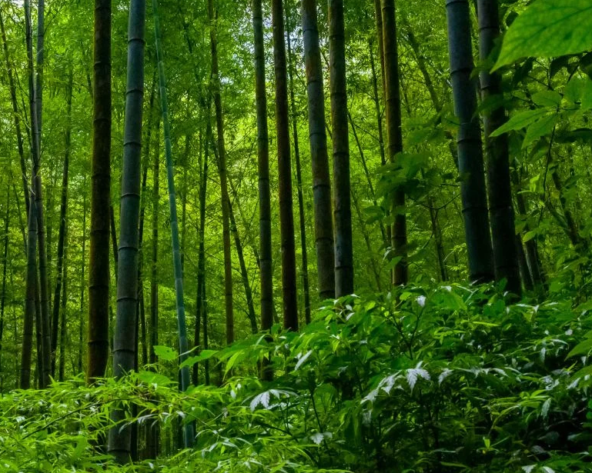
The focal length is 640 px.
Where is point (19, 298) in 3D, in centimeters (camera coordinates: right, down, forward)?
(-481, 107, 1109)

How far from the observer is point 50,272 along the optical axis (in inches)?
355

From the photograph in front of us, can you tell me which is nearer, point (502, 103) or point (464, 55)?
point (502, 103)

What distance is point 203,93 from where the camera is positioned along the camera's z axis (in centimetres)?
726

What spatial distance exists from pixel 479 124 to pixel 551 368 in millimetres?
1116

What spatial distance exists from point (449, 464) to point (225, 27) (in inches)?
255

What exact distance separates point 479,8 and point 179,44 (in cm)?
540

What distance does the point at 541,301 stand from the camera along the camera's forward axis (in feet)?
7.85

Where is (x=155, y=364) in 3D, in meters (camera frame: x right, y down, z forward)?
(-0.53, 0.48, 2.42)

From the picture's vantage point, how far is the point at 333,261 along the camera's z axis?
342 cm

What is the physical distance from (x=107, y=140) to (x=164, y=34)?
4.40 m

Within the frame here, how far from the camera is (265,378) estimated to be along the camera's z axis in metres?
2.74

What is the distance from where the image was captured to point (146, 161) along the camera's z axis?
738cm

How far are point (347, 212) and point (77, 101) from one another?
619 cm

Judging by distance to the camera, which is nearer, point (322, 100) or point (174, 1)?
point (322, 100)

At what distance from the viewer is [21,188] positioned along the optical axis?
9817 mm

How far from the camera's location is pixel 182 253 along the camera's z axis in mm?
9444

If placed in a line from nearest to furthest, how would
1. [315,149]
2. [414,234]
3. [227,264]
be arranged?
[315,149] < [227,264] < [414,234]

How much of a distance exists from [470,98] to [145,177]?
5.89 meters

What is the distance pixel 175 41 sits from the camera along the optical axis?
6935mm

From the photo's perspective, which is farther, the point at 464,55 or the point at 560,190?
the point at 464,55

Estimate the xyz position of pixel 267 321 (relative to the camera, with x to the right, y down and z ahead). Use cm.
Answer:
(-21, 62, 475)

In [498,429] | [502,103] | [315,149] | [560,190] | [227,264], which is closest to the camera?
[502,103]
